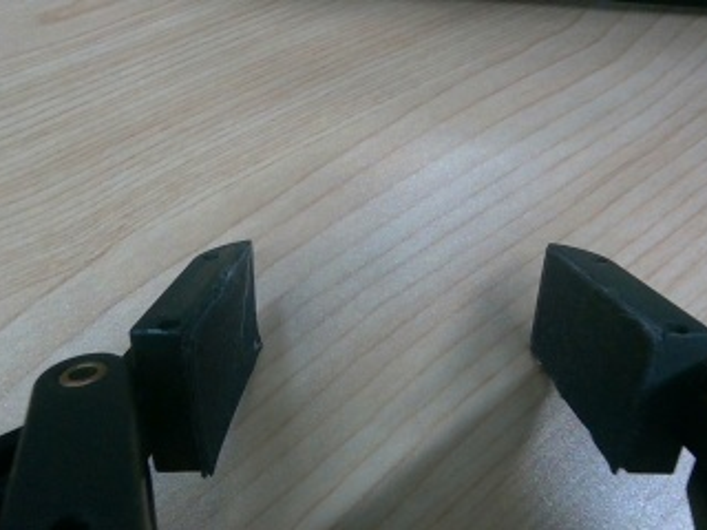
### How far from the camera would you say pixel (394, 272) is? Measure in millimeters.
The depth is 113 mm.

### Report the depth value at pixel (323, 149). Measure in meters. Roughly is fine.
Estimated at 0.13 m.

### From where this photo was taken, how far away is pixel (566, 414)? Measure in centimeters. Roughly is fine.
Maybe 10 cm.

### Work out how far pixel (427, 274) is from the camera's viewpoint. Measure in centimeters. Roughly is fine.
About 11 cm.

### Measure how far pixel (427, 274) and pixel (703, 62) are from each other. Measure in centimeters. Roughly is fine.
Estimated: 11 cm.

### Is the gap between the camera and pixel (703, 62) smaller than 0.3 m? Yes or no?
Yes.

